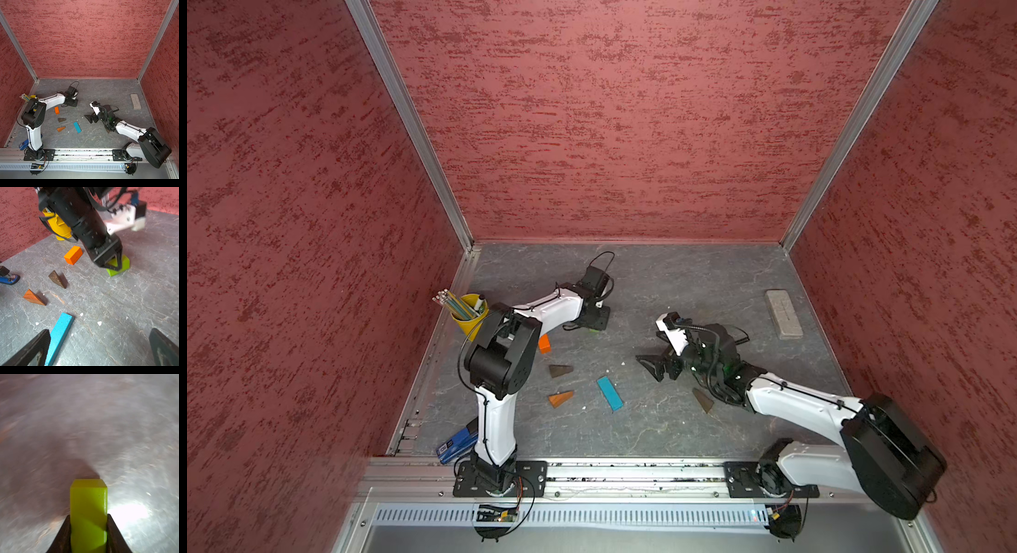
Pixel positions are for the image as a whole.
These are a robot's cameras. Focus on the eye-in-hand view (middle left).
claw tip to the dark wedge @ [57, 279] distance	23.4 centimetres
gripper lateral delta to the blue bar @ [61, 334]	7.8 centimetres to the left
approach-axis distance from the gripper tips to the blue bar @ [61, 334]	8.0 centimetres
